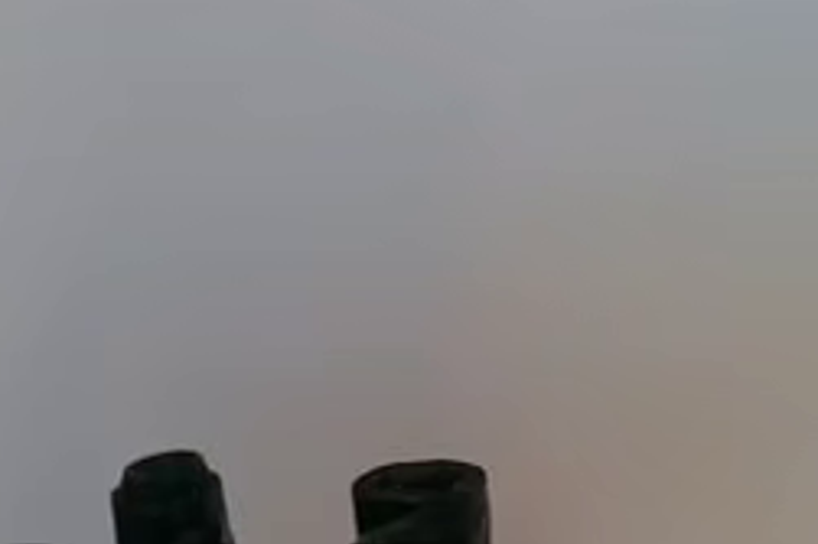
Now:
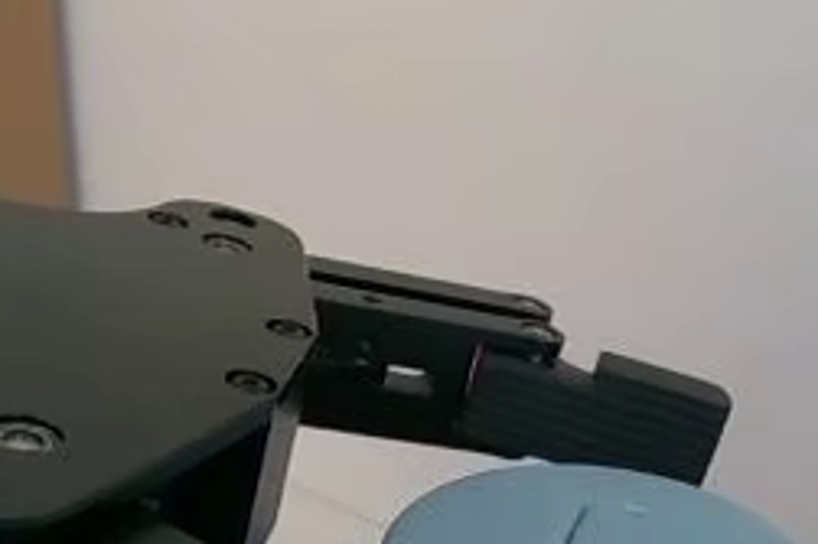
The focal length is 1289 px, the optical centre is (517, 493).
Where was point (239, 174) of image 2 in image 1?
out of view
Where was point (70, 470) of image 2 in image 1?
out of view
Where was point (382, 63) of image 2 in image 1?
out of view
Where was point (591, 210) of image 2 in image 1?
out of view
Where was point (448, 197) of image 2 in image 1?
out of view
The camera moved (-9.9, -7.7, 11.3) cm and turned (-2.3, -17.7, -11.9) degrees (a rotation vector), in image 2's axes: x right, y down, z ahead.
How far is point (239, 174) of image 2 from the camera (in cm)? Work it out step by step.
Same point in image 1: out of view, so can't triangulate
Depth by eye: about 72.6 cm
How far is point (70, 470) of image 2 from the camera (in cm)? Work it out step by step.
Same point in image 1: out of view, so can't triangulate
Depth by eye: about 10.1 cm
